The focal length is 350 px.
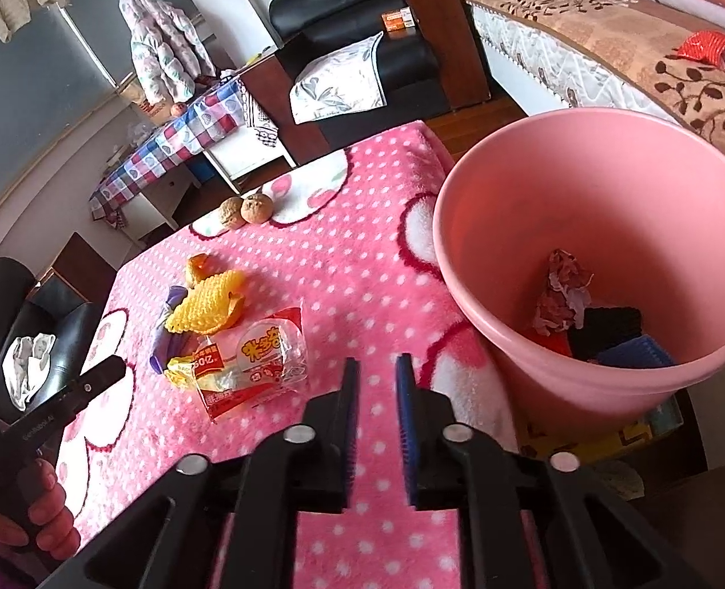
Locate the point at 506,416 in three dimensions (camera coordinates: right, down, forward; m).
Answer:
(0.075, 0.066, 0.168)

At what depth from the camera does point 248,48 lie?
5.083 ft

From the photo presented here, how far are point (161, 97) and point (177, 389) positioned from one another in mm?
1741

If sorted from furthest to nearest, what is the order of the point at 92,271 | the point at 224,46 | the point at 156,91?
1. the point at 224,46
2. the point at 156,91
3. the point at 92,271

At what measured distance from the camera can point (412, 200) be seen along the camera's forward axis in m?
0.264

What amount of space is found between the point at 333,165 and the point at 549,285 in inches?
10.02

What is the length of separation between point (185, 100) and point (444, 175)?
5.525 ft

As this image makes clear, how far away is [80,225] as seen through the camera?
1.545 m

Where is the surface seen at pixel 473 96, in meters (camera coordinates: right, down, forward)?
(0.437, -0.786, 1.194)

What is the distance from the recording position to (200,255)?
1.202 ft

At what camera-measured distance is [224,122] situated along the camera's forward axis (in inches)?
52.75

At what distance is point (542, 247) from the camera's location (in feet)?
1.014

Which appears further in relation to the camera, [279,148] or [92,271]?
[279,148]

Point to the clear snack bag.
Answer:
(255, 362)

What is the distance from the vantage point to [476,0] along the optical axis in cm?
78.3

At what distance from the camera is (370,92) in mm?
1157

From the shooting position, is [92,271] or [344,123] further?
[344,123]

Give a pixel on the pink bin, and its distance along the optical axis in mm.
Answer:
(604, 219), 266 mm

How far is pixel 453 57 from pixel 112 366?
1.376 metres
